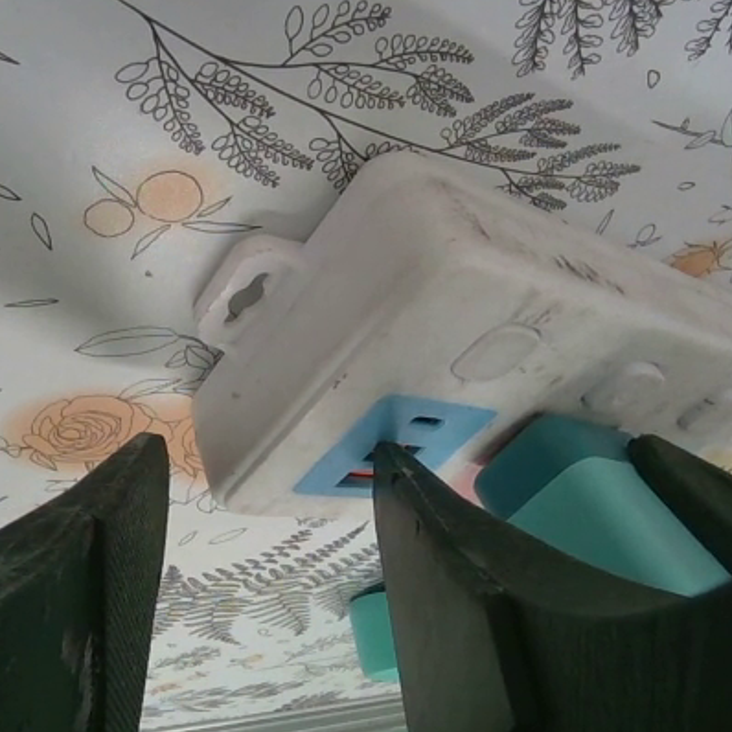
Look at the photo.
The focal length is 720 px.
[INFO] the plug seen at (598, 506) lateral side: Right
